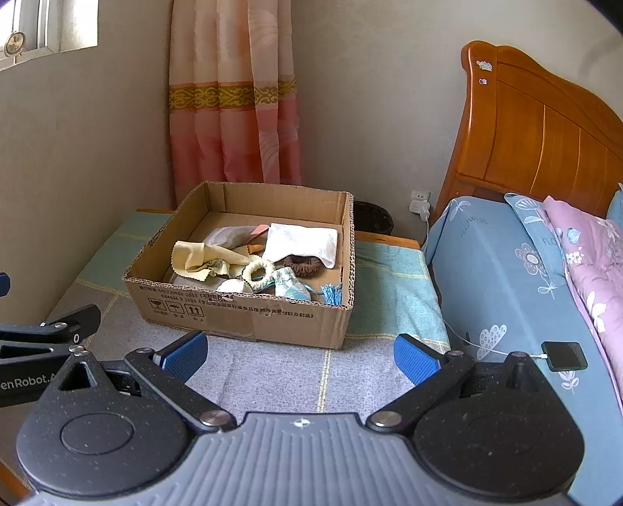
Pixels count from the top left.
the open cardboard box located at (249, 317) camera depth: 29.2 cm
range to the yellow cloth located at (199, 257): 34.4 cm
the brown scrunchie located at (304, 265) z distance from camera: 37.4 cm
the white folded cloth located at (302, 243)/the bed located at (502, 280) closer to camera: The white folded cloth
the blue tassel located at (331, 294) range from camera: 35.6 cm
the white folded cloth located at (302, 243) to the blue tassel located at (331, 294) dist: 10.2 cm
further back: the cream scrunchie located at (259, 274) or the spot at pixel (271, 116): The spot at pixel (271, 116)
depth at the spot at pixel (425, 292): 40.3 cm
